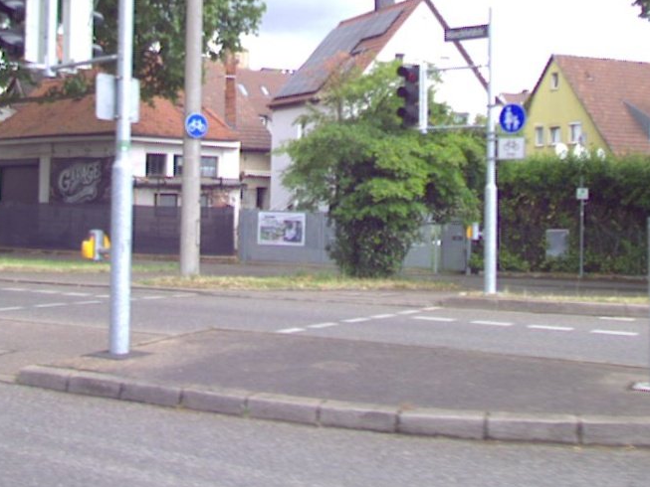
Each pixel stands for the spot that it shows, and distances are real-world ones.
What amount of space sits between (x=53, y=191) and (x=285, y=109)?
17938mm

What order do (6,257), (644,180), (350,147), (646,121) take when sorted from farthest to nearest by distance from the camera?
1. (646,121)
2. (644,180)
3. (350,147)
4. (6,257)

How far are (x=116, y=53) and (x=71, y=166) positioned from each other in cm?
2819

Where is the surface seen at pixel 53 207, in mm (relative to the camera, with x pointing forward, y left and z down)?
(35482, 9917, -1284)

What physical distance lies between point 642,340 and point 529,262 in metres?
19.8

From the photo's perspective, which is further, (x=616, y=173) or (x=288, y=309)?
(x=616, y=173)

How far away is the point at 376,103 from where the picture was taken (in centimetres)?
2327

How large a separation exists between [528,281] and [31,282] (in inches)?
615

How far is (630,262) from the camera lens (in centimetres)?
2972

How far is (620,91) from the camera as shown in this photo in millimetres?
57683

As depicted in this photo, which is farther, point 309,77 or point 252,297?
point 309,77

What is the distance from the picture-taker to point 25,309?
1290 centimetres

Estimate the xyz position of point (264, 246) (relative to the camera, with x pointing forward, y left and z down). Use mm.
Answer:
(31450, 1967, 85)

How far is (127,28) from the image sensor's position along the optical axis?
25.0 feet

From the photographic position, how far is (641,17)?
27866 millimetres

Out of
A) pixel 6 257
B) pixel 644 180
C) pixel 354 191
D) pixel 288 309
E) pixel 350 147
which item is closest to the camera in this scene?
pixel 288 309

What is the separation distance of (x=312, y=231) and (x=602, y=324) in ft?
64.4

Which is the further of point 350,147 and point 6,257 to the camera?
point 350,147

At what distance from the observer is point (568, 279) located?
29.4 m

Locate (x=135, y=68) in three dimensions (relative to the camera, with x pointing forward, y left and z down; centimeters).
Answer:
(777, 152, -137)

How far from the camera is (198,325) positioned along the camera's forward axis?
11.1 meters

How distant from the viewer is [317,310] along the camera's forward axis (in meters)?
13.4

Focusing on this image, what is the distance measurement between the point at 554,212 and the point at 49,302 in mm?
18827
